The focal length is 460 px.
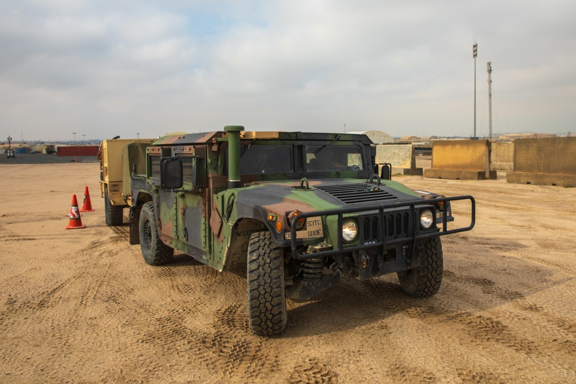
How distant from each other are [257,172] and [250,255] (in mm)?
1273

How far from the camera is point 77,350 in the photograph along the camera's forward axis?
387cm

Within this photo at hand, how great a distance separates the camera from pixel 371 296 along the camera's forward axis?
199 inches

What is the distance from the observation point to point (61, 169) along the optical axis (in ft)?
105

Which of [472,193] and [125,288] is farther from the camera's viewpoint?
[472,193]

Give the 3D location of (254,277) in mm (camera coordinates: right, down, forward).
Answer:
(-282, 731, 3947)

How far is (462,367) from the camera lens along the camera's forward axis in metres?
3.44

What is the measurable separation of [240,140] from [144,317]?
2.04 metres

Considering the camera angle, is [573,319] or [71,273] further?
[71,273]

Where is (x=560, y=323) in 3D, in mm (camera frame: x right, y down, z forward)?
(2499, 1211, 4254)

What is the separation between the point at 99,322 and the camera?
450 cm

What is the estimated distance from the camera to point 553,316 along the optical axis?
444cm

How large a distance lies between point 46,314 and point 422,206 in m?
3.89

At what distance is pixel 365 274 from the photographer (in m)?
4.08

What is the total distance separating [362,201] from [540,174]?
13.5 meters

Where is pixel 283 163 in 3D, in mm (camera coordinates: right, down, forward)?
(-55, -317, 5199)

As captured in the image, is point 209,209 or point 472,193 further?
point 472,193

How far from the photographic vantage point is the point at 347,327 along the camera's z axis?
4215 mm

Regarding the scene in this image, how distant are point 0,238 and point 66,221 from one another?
1852mm

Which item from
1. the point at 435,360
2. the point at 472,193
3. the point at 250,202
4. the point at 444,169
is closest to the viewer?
the point at 435,360

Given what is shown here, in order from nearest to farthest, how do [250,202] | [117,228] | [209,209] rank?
1. [250,202]
2. [209,209]
3. [117,228]

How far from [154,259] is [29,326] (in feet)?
7.23

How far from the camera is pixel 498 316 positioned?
14.6ft
